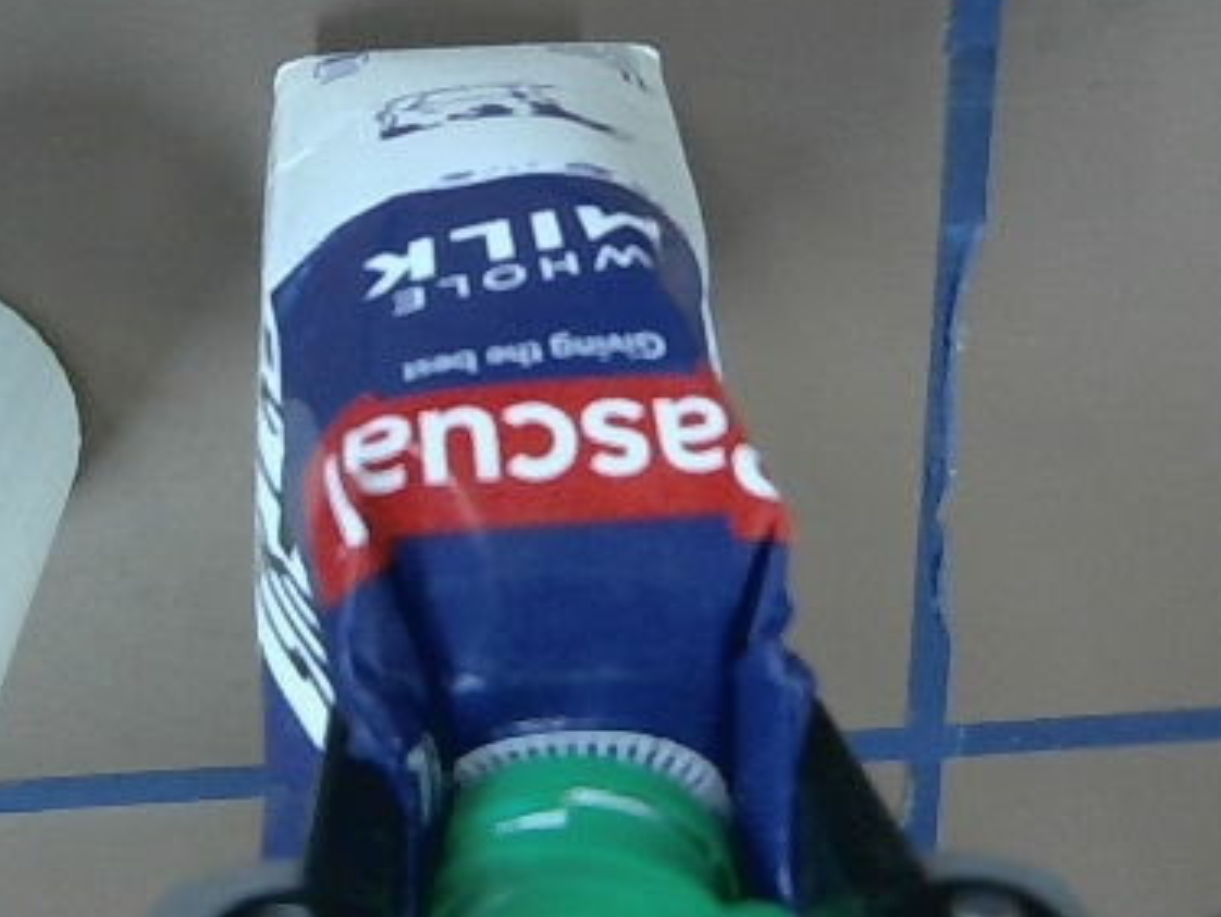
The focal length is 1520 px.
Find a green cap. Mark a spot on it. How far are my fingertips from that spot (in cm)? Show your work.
Where the fingertips would meet: pixel (578, 788), depth ≈ 16.0 cm
Green cap: pixel (586, 908), depth ≈ 13.2 cm
Forward = object depth - fingertip depth = 13.2 - 16.0 = -2.8 cm
Right of the fingertips ≈ -0.1 cm
Down from the fingertips ≈ 0.0 cm
Straight-line distance = √(forward² + right² + down²) = √((-2.8)² + (-0.1)² + 0.0²) = 2.8 cm
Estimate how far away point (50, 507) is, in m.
0.305
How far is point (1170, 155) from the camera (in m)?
0.321
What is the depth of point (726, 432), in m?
0.149
